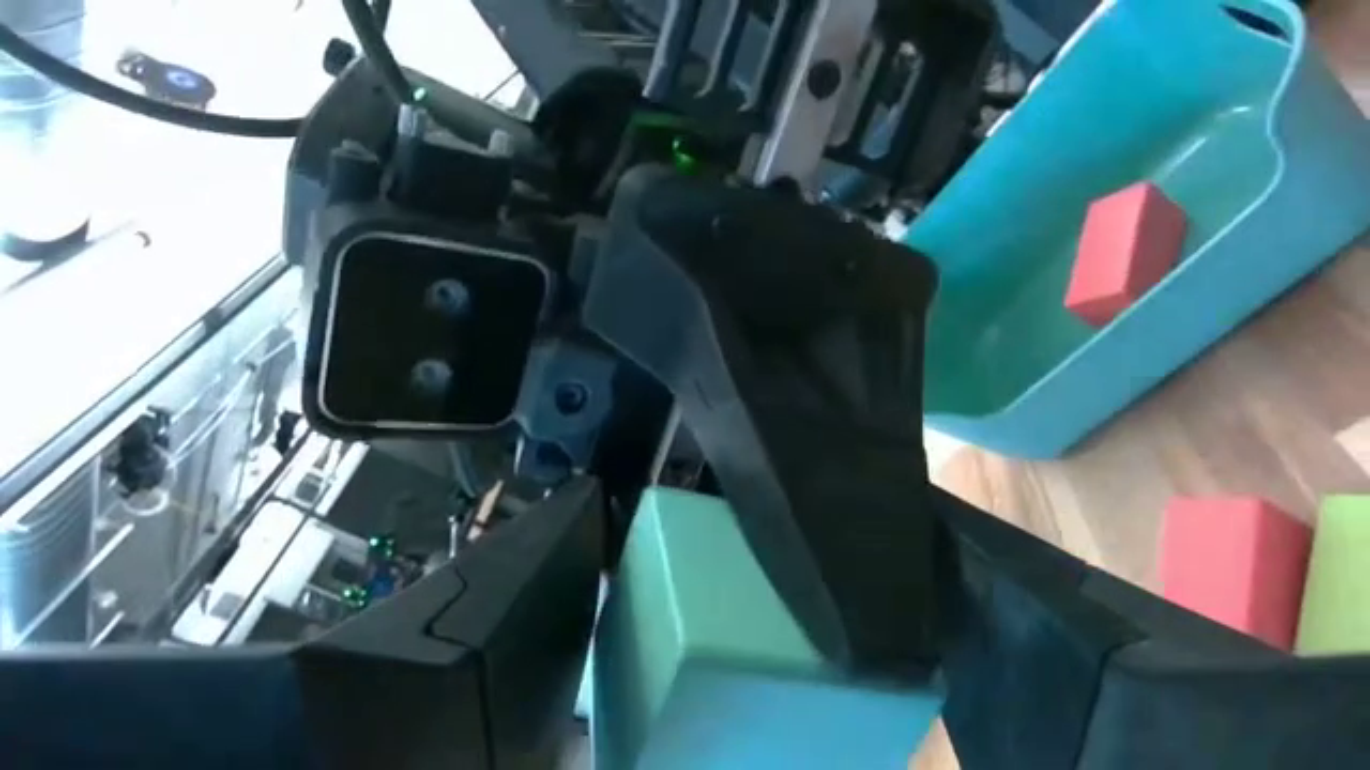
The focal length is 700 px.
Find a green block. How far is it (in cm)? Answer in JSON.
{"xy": [1334, 619], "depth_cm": 18.9}
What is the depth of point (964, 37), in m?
0.13
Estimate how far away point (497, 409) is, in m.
0.14
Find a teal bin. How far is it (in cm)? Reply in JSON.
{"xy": [1191, 99], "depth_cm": 32.1}
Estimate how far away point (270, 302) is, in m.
3.56
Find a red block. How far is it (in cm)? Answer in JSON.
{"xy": [1135, 221], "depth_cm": 30.0}
